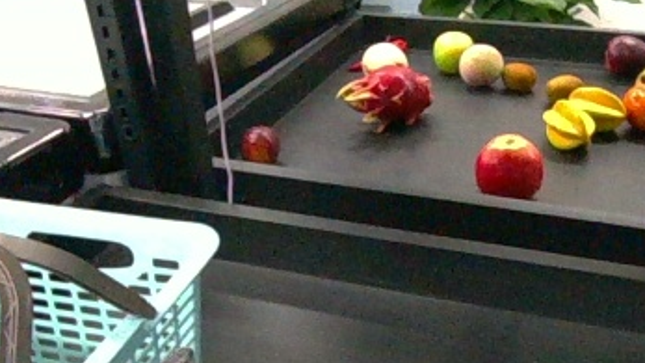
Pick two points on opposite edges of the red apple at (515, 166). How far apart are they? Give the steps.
True size ≈ 9.1 cm
Endpoints: (476, 166), (543, 166)
Size in the image = 543 - 476 = 67 px
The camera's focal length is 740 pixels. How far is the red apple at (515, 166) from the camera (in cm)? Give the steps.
Depth = focal length · true size / size in the image = 740 · 9.1 / 67 = 100.5 cm
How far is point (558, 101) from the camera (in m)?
1.292
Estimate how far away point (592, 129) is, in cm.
113.5
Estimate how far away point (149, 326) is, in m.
0.554
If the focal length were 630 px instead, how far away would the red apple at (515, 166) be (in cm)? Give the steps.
Depth = focal length · true size / size in the image = 630 · 9.1 / 67 = 85.6 cm
